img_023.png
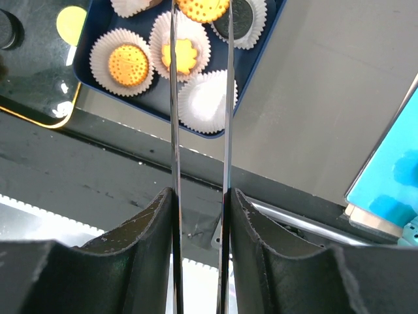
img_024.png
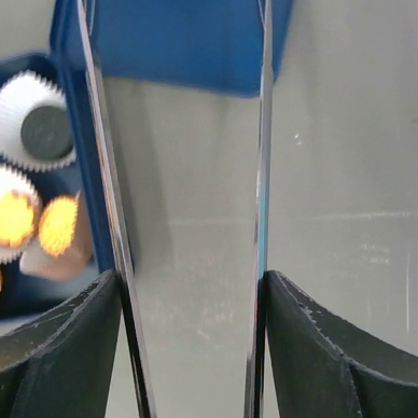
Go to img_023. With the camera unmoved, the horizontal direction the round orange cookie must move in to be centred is right.
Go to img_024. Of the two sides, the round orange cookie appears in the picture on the left.
